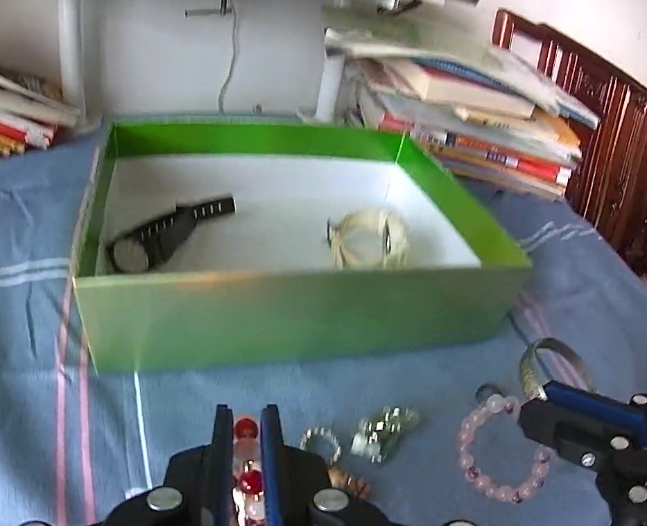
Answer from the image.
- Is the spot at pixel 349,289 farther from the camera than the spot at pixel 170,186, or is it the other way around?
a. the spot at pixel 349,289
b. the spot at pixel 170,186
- b.
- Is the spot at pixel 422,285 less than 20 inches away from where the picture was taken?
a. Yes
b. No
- a.
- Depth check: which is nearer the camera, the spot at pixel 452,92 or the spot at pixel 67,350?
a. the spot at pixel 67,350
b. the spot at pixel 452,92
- a.
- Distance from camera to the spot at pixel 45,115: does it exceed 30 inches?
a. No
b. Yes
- a.
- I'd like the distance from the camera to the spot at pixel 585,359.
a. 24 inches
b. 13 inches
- b.
